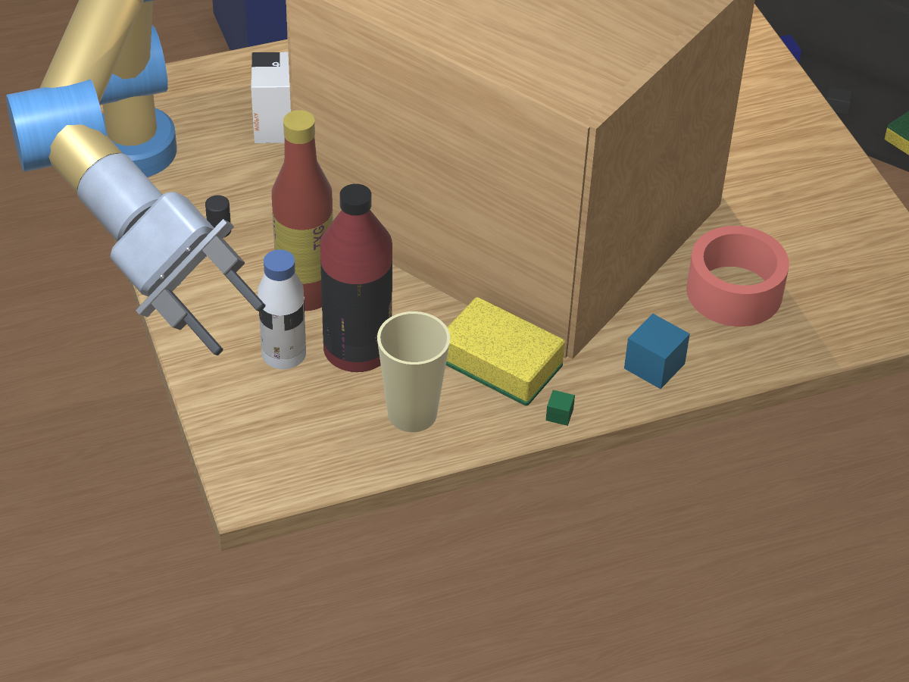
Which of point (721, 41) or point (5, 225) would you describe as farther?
point (5, 225)

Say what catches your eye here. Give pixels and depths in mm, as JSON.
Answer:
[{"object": "cylinder", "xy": [217, 210], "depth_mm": 2089}]

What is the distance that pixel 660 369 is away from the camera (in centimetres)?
197.0

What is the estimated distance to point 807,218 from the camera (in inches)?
85.24

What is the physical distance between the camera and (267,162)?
7.231ft

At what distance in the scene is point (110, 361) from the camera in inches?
122.80

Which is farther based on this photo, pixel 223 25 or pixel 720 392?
pixel 223 25

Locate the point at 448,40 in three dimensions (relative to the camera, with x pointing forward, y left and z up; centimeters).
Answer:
(187.3, 0.6, 28.2)

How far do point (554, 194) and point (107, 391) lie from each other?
4.508 ft

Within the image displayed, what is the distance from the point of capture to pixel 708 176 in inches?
82.76

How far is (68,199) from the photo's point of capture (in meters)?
3.369

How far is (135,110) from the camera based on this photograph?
213.1 cm

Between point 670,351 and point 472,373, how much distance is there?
0.650 feet

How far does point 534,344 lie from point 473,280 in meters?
0.104

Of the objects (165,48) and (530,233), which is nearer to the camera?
(530,233)

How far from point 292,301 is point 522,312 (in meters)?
0.240

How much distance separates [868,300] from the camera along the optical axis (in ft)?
6.830

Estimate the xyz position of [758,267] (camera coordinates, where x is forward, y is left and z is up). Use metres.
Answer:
(2.097, -0.320, 0.077)
